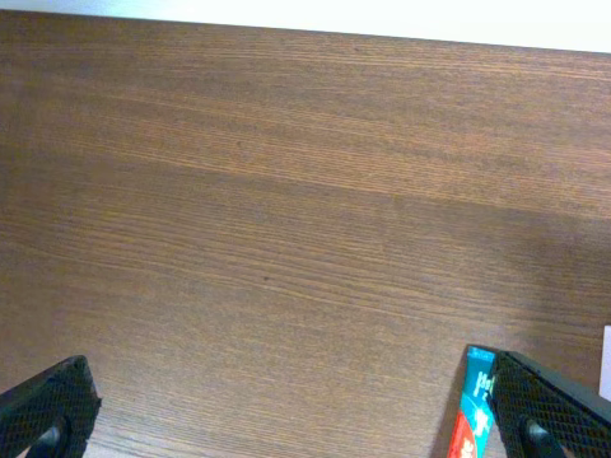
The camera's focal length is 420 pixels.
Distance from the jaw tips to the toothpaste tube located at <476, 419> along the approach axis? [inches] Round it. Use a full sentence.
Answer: The axial distance from the jaws to the toothpaste tube located at <476, 419> is 6 in.
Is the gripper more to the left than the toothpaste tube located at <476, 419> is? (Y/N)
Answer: Y
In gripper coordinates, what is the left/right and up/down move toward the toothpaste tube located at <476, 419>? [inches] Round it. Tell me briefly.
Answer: Go 6 in right and 8 in down.
